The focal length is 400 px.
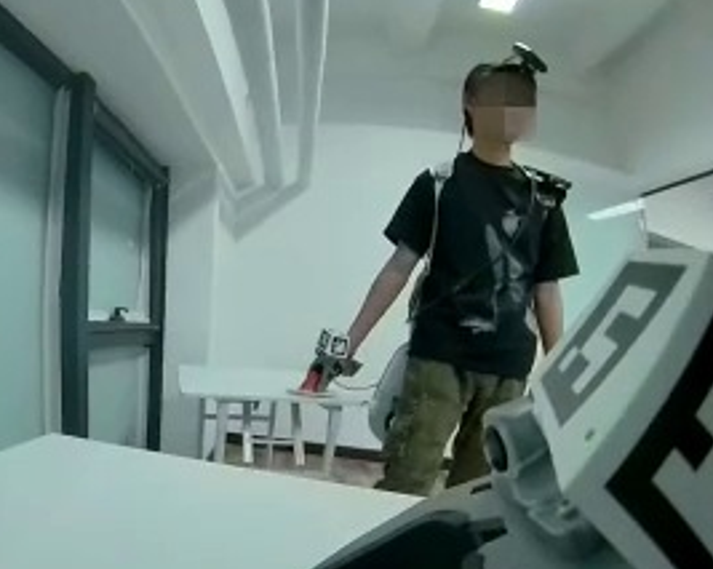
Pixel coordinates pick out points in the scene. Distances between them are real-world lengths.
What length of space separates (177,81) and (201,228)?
82.2 centimetres

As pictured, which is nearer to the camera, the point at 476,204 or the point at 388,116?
the point at 476,204

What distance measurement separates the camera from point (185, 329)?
6.459 ft

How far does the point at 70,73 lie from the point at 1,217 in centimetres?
56.4

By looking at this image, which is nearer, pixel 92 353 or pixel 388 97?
pixel 92 353

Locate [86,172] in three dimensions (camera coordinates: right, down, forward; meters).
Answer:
(-0.782, -0.414, 1.127)

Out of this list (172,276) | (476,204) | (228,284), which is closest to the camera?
(476,204)

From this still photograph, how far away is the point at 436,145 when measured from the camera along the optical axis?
3.330 metres

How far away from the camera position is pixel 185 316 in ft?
6.475

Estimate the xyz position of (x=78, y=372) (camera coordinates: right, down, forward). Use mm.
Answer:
(-842, 232, 1041)

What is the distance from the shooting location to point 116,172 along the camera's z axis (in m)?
1.551

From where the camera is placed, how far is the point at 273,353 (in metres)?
2.944

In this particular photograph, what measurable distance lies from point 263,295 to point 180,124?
1.585 m

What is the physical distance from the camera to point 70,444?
1.347ft

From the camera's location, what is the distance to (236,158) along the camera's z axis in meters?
2.474

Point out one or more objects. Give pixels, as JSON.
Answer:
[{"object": "person", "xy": [482, 303]}]

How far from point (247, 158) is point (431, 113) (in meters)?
1.559

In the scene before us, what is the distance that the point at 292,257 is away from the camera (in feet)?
10.020
